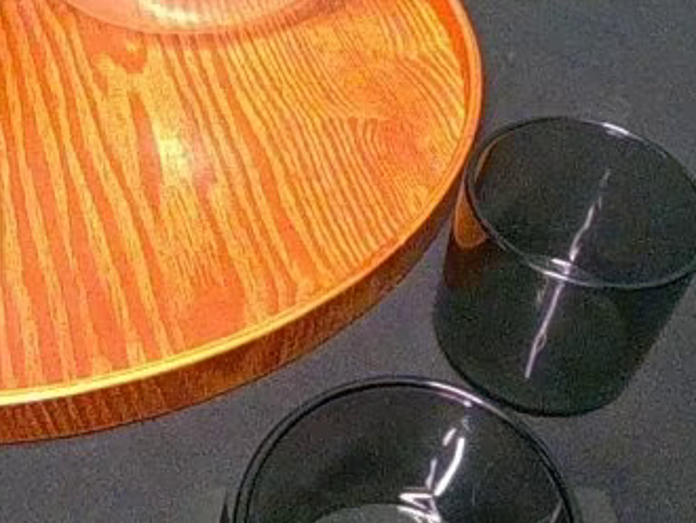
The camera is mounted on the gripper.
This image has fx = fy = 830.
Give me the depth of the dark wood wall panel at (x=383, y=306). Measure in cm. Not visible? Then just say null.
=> null
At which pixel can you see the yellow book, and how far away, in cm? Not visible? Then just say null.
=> null
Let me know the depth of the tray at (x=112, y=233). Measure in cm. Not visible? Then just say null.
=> That's 27.2 centimetres.
